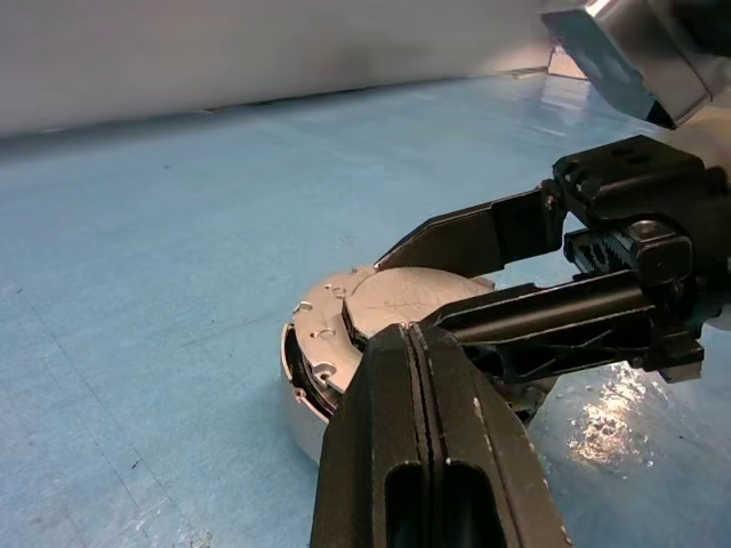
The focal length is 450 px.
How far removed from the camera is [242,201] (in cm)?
34.4

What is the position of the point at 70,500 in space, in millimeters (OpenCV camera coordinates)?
(-97, 73, 146)

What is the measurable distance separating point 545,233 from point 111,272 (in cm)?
23.3

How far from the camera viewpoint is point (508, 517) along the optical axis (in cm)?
5.5

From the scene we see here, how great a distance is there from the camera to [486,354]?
109 millimetres

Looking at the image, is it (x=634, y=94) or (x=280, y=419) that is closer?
(x=634, y=94)

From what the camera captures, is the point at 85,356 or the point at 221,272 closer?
the point at 85,356

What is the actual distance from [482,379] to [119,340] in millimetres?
191

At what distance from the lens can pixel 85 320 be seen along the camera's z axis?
0.223m

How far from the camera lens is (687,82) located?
4.35 inches

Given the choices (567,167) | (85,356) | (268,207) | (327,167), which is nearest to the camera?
(567,167)

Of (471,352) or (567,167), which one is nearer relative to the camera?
(471,352)

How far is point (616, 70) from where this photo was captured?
0.113 meters

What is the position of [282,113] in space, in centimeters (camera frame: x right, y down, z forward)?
(-9.9, -19.5, 53.4)

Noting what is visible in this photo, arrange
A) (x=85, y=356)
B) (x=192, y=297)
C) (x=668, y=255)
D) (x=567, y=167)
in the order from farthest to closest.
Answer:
(x=192, y=297) > (x=85, y=356) > (x=567, y=167) > (x=668, y=255)

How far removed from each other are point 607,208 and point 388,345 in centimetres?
7.6

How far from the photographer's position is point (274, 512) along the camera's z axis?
0.147 metres

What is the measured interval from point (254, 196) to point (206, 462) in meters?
0.234

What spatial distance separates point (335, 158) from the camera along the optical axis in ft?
1.408

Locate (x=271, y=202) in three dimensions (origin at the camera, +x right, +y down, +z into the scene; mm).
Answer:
(-73, -58, 346)

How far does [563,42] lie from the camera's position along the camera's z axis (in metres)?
0.119

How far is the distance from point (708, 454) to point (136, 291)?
0.915 feet

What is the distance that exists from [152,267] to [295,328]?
154 millimetres
